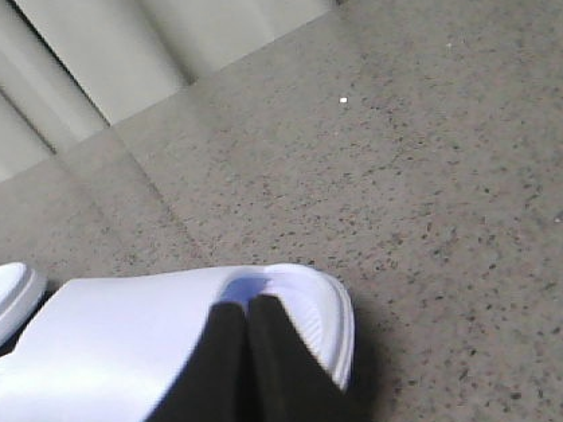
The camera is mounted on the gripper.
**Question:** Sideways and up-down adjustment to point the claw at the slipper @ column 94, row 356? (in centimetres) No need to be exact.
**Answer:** 5cm left and 8cm down

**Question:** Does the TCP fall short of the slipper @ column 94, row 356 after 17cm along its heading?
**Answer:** no

